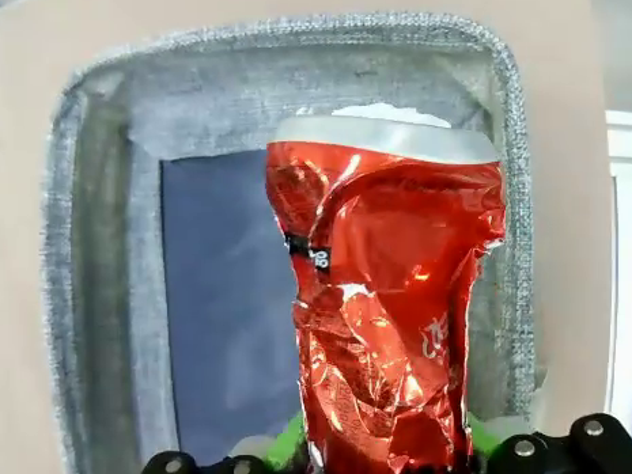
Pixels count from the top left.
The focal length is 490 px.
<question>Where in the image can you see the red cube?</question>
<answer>I can't see the red cube here.</answer>
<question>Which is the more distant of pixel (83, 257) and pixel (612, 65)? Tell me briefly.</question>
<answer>Pixel (612, 65) lies farther out.</answer>
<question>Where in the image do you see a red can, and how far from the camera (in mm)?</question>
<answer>(389, 341), 105mm</answer>
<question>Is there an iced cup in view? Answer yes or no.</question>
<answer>no</answer>
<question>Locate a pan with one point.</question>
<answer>The camera can't see the pan from here.</answer>
